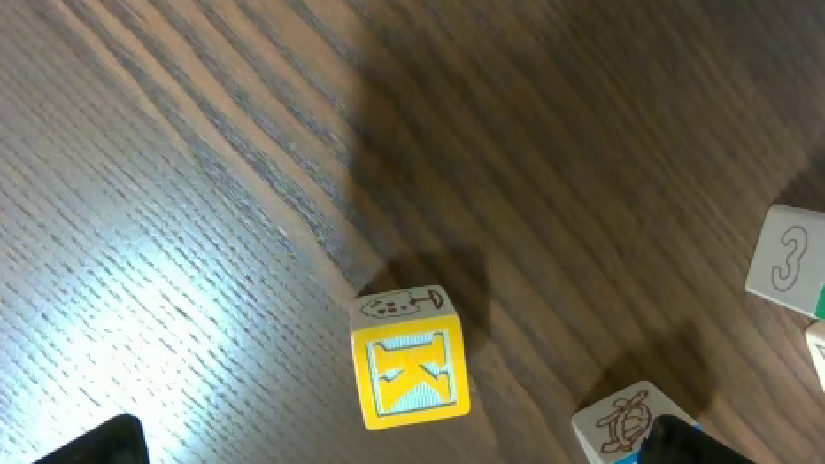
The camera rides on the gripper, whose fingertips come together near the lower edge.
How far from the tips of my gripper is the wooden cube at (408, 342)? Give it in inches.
2.4
